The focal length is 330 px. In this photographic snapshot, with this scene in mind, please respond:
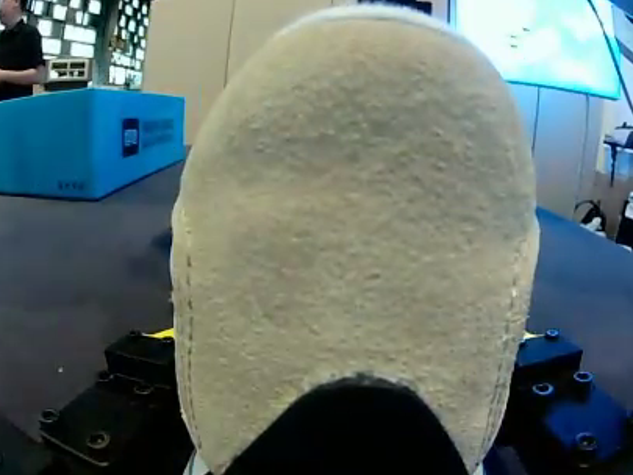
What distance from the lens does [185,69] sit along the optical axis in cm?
219.5

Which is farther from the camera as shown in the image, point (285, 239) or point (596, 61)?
point (596, 61)

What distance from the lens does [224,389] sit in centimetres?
5.0

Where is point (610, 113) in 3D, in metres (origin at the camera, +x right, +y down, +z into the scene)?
(2.544, -0.983, 1.860)

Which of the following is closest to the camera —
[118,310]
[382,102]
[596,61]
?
[382,102]

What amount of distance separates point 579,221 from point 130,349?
9.597 feet

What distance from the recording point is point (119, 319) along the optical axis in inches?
6.25

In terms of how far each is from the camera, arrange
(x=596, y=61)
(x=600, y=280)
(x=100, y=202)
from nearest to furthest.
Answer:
(x=600, y=280), (x=100, y=202), (x=596, y=61)

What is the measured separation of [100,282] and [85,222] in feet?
0.456

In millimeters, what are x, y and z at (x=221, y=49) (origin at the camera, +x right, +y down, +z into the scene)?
(-753, -1382, 2123)

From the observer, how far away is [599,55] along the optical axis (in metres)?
1.086

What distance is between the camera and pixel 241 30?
2.055 m

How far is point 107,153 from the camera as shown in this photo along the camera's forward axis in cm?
36.3

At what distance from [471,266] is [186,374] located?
2.02 inches

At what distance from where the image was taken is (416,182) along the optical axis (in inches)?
1.76

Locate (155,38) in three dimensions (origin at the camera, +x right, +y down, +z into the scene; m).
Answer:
(-1.359, -1.542, 2.090)

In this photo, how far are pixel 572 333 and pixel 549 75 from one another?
1.859m

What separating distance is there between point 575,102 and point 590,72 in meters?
0.751

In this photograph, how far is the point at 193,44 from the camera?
2.116m

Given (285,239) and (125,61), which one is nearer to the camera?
(285,239)

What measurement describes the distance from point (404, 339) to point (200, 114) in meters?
2.641

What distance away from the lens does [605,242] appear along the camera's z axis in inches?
11.28
